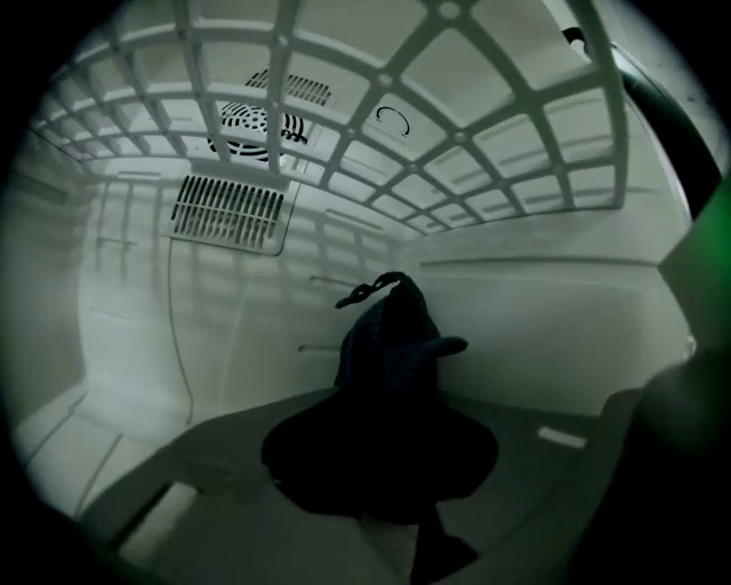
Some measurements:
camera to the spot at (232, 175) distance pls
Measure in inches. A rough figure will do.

about 4 inches

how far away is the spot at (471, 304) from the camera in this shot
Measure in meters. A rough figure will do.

about 0.11 meters

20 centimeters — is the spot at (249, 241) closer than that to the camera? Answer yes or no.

yes

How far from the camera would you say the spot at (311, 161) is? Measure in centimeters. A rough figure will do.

about 8 centimeters

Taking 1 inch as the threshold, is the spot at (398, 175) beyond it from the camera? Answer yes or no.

yes

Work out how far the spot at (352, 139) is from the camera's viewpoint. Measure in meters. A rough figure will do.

about 0.06 meters

